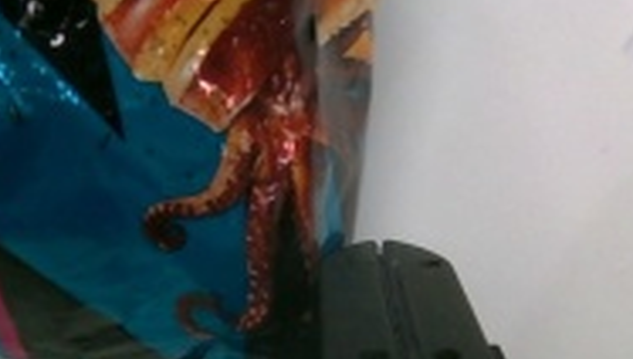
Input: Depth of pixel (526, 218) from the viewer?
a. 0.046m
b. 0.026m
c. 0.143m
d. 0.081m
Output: c
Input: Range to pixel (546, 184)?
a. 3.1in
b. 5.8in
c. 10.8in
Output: b
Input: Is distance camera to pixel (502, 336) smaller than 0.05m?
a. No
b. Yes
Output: a
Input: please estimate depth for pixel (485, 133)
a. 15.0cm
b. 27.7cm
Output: a
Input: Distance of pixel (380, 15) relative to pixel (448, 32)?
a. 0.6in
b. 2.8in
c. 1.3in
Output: a
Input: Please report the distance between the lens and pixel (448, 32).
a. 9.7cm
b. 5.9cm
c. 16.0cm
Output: c
